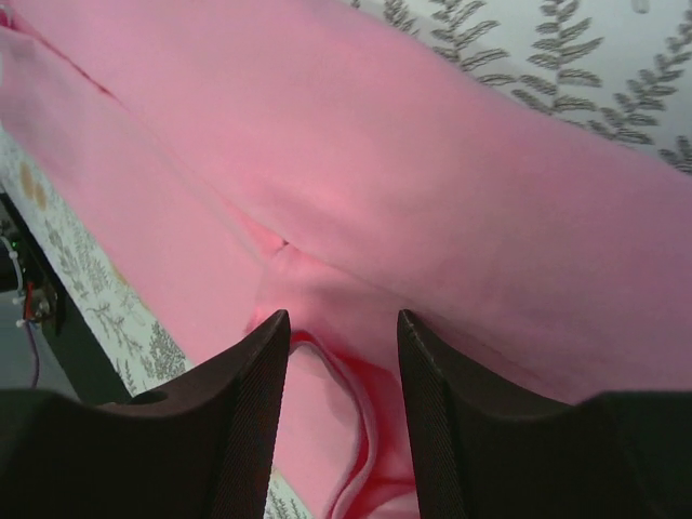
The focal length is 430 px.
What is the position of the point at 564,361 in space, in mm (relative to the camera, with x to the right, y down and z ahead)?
(62, 28, 120)

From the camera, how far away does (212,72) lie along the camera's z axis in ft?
0.677

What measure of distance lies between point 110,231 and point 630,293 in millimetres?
335

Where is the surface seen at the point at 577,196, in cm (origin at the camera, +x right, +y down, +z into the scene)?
(5.9, -1.7, 10.8)

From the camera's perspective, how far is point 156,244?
279mm

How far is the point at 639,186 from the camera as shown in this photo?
10.1 cm

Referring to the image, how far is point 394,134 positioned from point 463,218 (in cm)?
3.6

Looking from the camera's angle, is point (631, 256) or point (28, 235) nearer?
point (631, 256)

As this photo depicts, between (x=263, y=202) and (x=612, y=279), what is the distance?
0.133 metres

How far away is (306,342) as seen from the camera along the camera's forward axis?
0.182 m

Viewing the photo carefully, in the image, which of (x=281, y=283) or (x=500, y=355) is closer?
(x=500, y=355)

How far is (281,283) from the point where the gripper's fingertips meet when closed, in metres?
0.045

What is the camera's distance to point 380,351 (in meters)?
0.161

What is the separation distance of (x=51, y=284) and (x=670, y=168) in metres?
0.525

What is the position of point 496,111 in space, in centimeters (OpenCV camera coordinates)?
(4.1, -4.2, 11.6)

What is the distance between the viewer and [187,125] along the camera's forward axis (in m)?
0.226

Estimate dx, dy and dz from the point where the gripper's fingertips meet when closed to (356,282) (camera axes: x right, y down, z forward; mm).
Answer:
(5, -12, 7)

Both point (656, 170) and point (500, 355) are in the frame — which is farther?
point (500, 355)

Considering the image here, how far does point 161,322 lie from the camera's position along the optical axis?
0.292m

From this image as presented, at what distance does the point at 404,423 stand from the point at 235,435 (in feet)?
0.347

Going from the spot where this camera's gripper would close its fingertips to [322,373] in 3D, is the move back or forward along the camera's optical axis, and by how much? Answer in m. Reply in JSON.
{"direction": "forward", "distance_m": 0.040}

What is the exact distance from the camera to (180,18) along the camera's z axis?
0.218 m

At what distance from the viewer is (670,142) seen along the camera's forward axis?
0.347 feet

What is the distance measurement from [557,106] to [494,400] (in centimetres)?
9.1

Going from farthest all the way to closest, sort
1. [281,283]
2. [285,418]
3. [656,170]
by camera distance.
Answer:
[285,418]
[281,283]
[656,170]

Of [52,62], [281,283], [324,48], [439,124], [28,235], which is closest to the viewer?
[439,124]

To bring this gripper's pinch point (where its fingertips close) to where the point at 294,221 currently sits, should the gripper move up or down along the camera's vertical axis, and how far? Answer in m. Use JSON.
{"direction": "up", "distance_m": 0.037}
